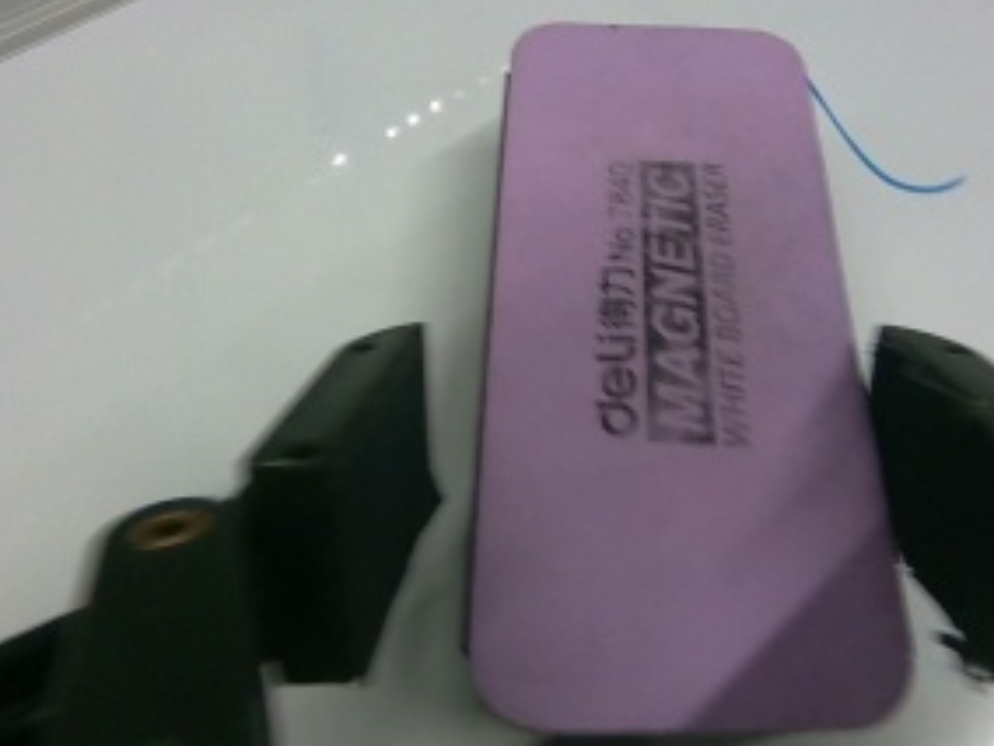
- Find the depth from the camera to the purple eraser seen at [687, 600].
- Roughly 7.9 cm.
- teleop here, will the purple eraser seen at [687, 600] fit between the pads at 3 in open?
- Yes.
